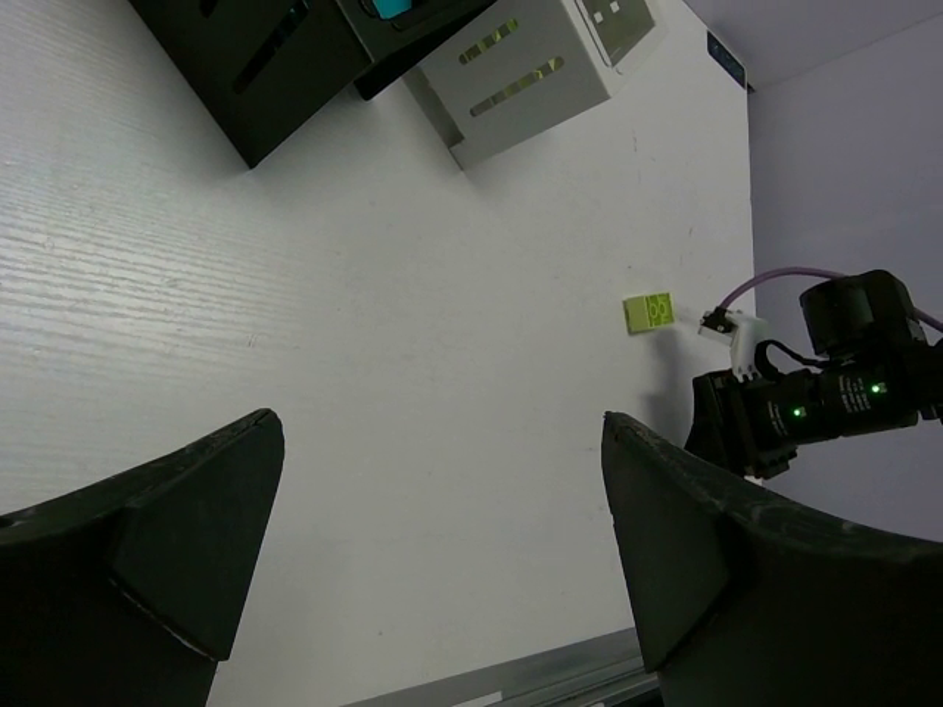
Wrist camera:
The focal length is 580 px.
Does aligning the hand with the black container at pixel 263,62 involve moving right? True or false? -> false
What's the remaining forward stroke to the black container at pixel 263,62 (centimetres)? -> approx. 18.7 centimetres
